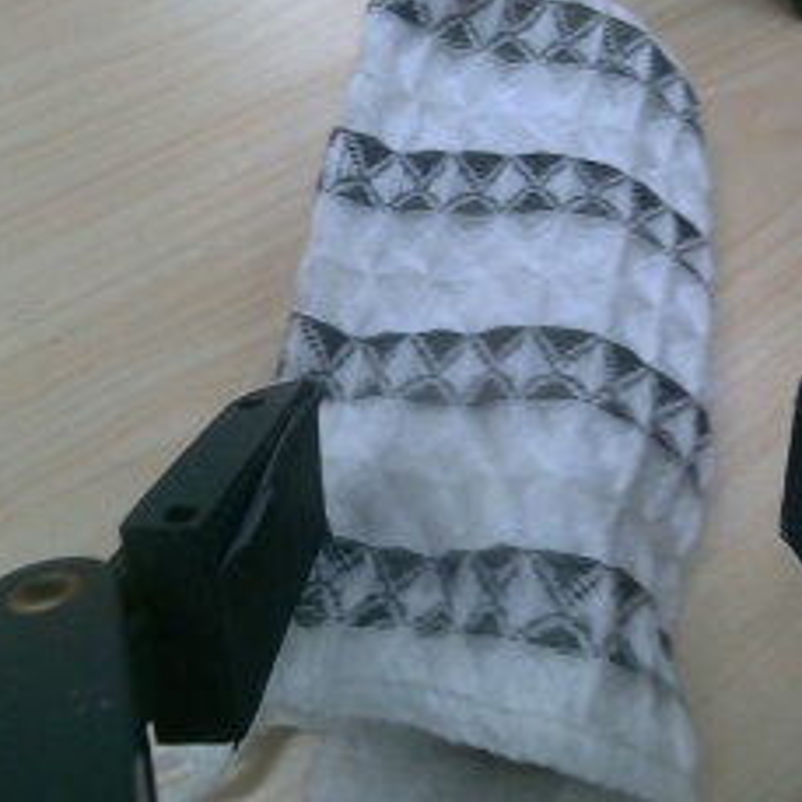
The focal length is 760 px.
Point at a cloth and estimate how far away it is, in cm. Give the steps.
Position in the image: (509, 292)
Edge pixels: (281, 376), (708, 392)
Span in the image = sqrt((708 - 281)^2 + (392 - 376)^2) = 427 px
True span ≈ 7.3 cm
Distance = focal length * true span / span in the image = 760 * 7.3 / 427 = 13.0 cm
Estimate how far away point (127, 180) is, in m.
0.177
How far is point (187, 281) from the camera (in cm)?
16.3
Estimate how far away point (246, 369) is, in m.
0.154
